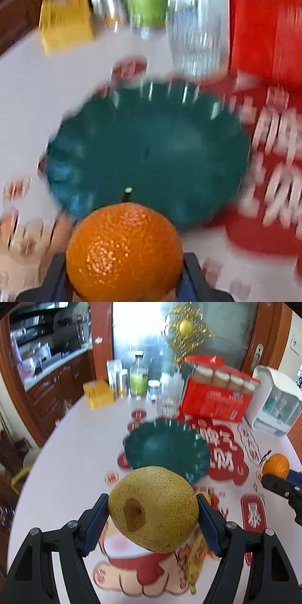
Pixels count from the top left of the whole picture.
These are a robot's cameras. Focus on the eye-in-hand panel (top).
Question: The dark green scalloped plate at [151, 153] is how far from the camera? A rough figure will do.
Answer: The depth is 41 centimeters.

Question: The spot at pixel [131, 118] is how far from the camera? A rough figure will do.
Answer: The depth is 45 centimeters.

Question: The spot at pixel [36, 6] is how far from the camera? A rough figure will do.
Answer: The depth is 156 centimeters.

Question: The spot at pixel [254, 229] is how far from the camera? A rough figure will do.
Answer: The depth is 33 centimeters.

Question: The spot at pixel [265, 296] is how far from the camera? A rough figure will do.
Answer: The depth is 28 centimeters.

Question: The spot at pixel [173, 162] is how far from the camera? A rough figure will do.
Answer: The depth is 39 centimeters.

